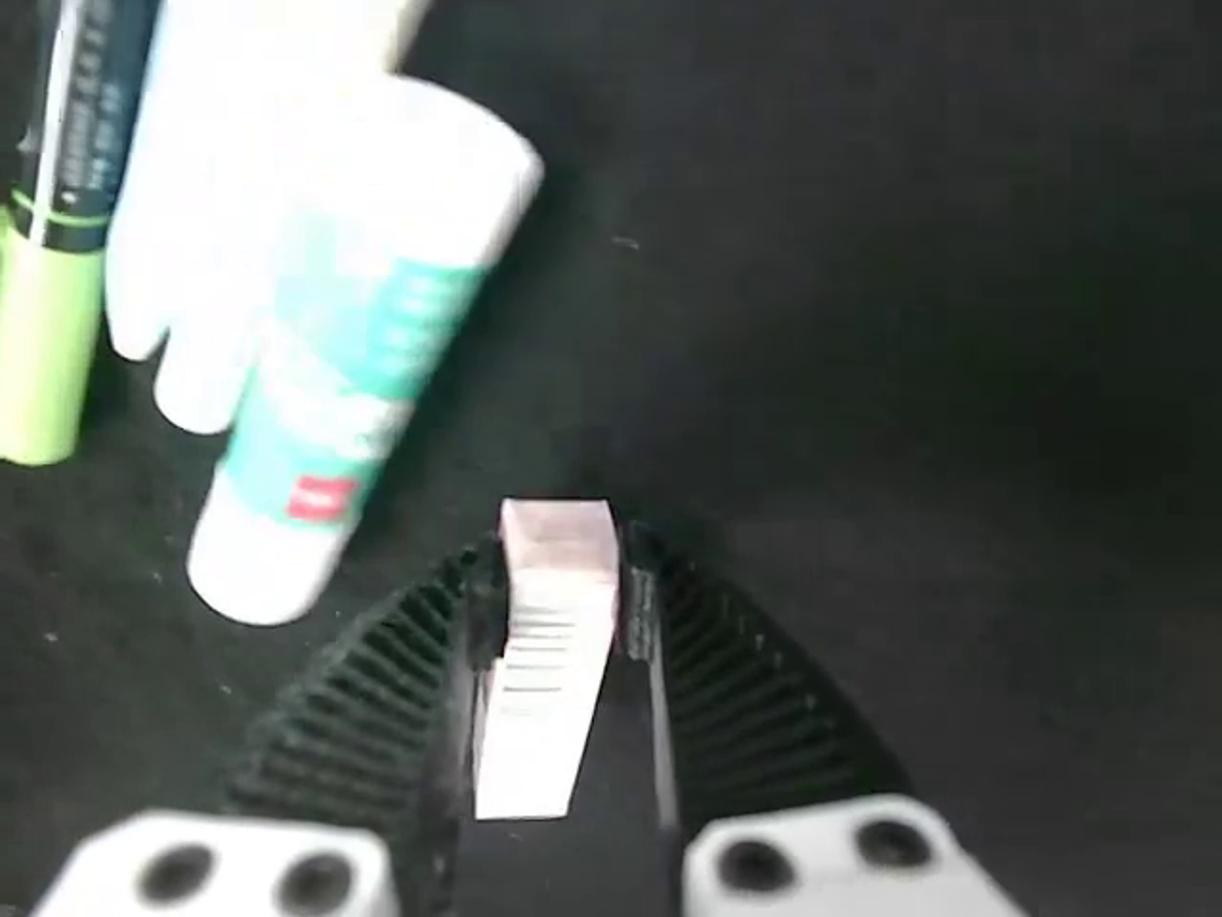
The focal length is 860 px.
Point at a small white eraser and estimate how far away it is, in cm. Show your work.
Position in the image: (562, 545)
Edges: (503, 655), (603, 668)
Size in pixels = √((603 − 503)² + (668 − 655)²) = 101 px
True size ≈ 1.5 cm
Depth = focal length × true size / size in pixels = 860 × 1.5 / 101 = 12.8 cm
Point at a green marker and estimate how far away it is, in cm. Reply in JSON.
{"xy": [96, 39], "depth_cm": 10.2}
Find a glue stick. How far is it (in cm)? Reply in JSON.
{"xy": [413, 190], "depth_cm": 10.2}
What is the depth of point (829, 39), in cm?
9.9
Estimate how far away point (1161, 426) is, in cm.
12.1
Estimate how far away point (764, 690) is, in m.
0.099
